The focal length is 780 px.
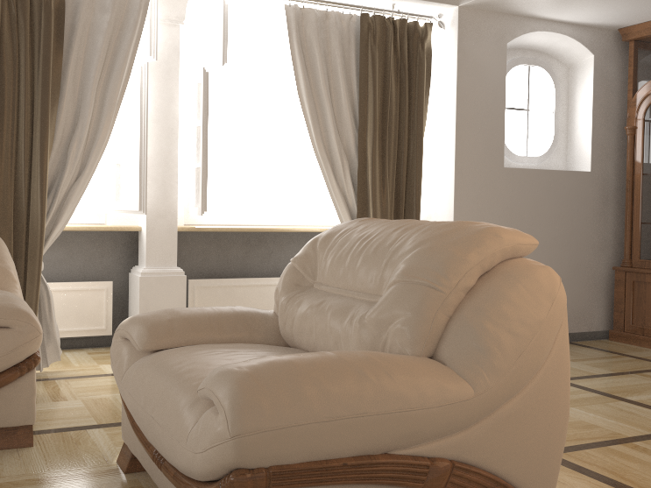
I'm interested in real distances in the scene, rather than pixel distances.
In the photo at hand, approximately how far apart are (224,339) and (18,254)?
2018 mm

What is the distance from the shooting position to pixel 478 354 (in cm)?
200

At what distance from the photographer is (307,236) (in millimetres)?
5744

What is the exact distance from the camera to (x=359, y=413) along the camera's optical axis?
1797 mm

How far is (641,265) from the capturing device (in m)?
5.62

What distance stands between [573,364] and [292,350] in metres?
2.81

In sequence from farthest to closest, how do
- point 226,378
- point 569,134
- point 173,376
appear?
point 569,134
point 173,376
point 226,378

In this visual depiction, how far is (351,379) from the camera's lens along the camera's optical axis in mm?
1834

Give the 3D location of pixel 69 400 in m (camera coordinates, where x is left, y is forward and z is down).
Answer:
(1.21, 3.67, 0.74)

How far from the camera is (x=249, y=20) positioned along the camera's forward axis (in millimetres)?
5581

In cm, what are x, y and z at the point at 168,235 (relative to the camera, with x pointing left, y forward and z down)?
(99, 491, -6)

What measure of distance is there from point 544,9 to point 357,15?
1.26 metres

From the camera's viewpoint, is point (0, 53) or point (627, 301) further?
point (627, 301)

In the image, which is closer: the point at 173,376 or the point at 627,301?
the point at 173,376

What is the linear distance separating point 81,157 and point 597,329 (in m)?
3.89

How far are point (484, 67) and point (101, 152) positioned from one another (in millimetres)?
2612

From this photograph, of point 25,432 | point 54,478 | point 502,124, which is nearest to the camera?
point 54,478

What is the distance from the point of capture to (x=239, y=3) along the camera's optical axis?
5165 millimetres

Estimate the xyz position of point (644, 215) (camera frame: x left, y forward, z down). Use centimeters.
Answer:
(-228, 560, -20)

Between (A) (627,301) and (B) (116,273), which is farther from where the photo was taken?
(A) (627,301)

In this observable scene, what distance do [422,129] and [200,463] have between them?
3730mm

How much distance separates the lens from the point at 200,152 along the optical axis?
510cm

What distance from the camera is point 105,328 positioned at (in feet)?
16.4
